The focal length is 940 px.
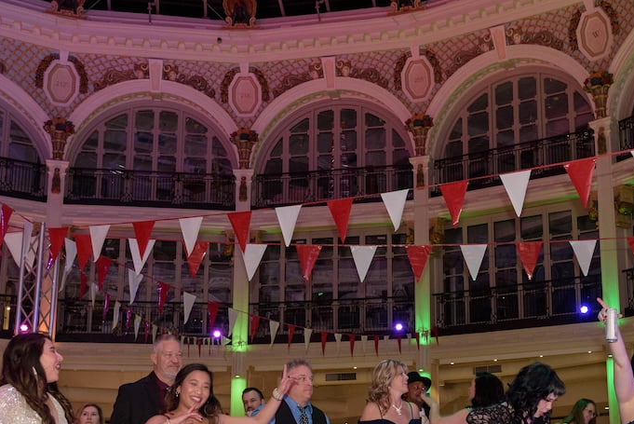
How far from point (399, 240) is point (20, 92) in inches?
301

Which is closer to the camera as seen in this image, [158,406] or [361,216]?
[158,406]

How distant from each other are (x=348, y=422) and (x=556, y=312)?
574cm

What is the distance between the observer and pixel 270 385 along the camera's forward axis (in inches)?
733

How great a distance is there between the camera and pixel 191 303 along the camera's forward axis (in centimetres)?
1456

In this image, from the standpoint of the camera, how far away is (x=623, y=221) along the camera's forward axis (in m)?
15.4

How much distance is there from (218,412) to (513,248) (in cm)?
1318

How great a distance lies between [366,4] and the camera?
18.5 meters

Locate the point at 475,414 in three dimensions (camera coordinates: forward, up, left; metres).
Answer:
(4.00, -0.88, -0.69)

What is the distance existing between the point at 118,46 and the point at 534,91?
26.3ft

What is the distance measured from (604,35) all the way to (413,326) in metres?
6.20

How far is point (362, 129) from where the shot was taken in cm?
1860

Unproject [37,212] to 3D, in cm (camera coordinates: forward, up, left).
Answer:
(1783, -5, 512)

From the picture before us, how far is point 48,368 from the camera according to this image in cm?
382

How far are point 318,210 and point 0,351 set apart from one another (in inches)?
245

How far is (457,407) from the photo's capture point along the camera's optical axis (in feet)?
58.6

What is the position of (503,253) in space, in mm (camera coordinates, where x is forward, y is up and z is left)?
(17024, -753, -3438)

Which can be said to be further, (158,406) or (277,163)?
(277,163)

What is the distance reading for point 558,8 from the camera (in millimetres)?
16604

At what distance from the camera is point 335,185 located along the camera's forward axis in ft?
59.9
